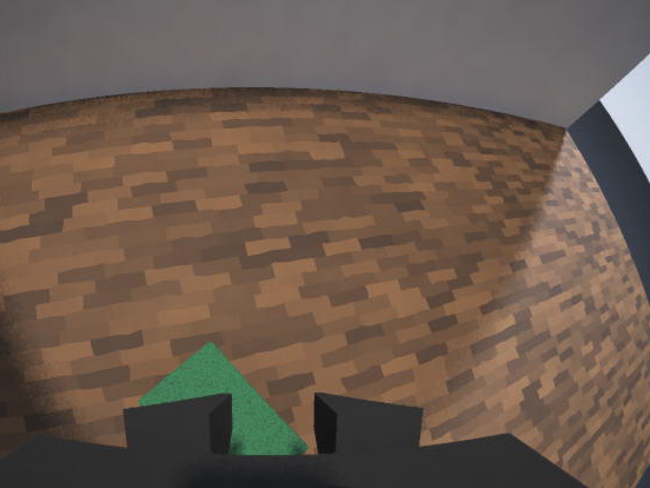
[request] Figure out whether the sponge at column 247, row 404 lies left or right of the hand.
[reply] Left
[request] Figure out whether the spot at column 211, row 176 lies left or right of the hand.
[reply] Left
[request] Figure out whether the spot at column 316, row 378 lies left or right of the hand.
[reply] Right
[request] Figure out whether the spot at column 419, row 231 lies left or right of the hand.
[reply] Right
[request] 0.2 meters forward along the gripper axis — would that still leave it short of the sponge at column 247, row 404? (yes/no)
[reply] No
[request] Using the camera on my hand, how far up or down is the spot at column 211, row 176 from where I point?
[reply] Up 0.142 meters
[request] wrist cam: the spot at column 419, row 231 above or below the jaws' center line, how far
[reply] Up 0.096 meters
